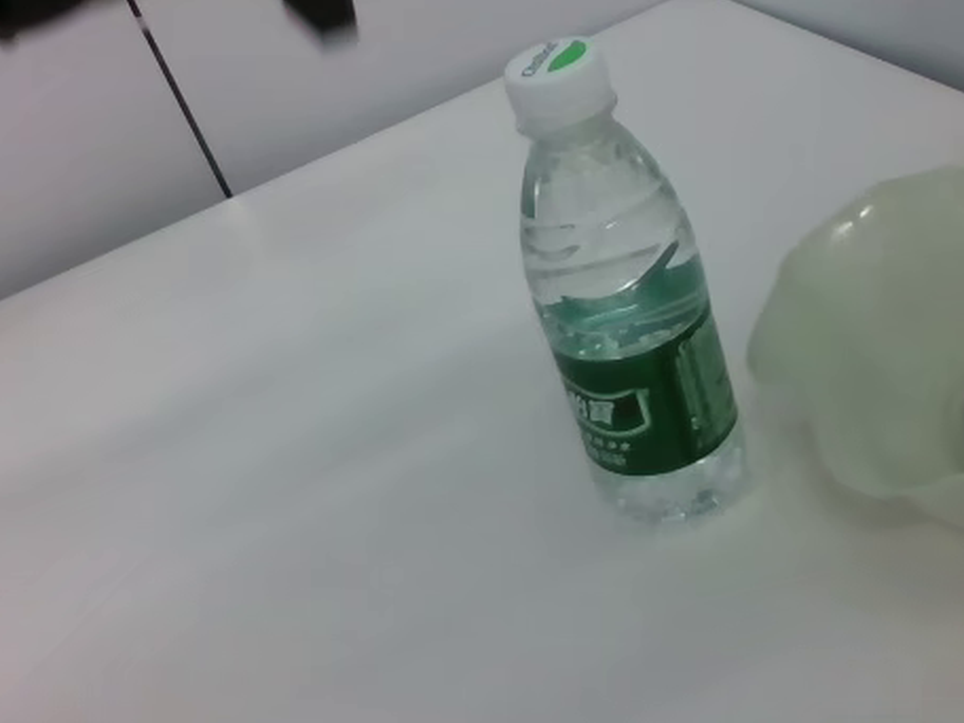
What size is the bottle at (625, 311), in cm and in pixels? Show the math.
Actual size ≈ 17.7 cm
Edge pixels: (548, 42), (684, 517)
Size in the image = √((684 − 548)² + (517 − 42)²) = 494 px
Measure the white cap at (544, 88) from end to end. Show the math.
Actual size ≈ 3.1 cm
Edge pixels: (509, 100), (606, 68)
Size in the image = √((606 − 509)² + (100 − 68)²) = 102 px
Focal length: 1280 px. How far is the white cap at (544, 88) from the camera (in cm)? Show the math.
Distance = focal length × actual size / size in the image = 1280 × 3.1 / 102 = 38.9 cm
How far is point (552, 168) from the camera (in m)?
0.404
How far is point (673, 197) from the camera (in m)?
0.422
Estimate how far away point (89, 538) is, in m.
0.571
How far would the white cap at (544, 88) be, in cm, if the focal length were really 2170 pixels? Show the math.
Distance = focal length × actual size / size in the image = 2170 × 3.1 / 102 = 66.0 cm
